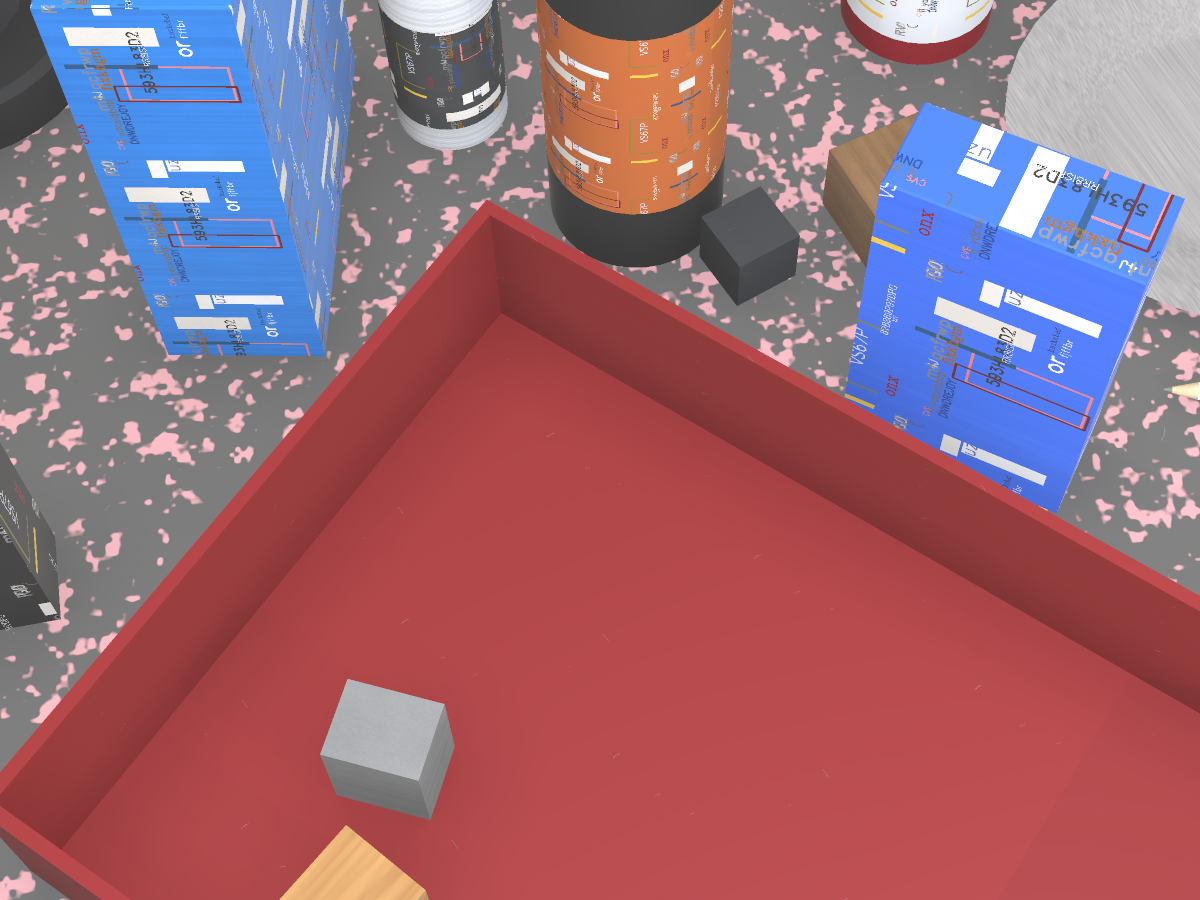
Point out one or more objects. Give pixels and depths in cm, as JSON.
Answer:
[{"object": "block", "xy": [749, 245], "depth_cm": 84.6}]

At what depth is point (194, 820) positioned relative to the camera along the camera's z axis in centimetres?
76.1

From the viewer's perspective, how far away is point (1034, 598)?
780 mm

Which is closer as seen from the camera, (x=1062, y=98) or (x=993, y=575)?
(x=993, y=575)

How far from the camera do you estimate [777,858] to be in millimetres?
749

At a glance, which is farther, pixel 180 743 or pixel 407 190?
pixel 407 190

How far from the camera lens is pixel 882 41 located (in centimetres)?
92.1

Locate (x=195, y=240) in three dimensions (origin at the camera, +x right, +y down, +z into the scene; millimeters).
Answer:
(-156, -81, 785)

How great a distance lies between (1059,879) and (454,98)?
40.8cm

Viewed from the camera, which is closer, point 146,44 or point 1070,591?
point 146,44

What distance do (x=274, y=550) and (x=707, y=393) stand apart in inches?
7.12

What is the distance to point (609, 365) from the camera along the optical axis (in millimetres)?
843

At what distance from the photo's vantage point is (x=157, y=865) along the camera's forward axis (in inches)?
29.65

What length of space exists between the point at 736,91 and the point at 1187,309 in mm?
224

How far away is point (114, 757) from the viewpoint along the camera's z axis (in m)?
0.756

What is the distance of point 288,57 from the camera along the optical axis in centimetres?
76.8

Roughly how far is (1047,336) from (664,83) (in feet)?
0.570

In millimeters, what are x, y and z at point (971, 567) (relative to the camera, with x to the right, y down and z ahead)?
(145, 46, 791)
